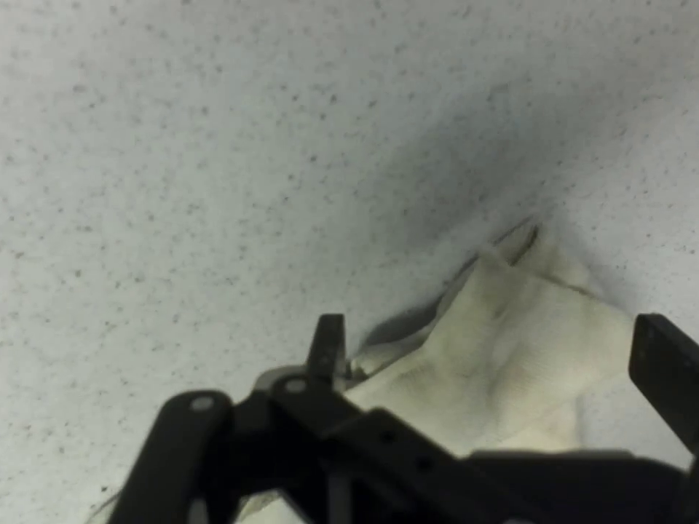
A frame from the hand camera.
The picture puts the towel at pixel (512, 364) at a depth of 9 in.
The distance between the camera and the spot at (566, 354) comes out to 9 in.
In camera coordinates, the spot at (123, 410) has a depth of 9 in.
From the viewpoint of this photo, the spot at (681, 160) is 9 in away.
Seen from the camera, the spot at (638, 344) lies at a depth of 6 in.
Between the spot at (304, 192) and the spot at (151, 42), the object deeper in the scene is the spot at (304, 192).
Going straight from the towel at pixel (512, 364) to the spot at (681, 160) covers 5 in.
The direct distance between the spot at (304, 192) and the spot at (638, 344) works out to 5 in.
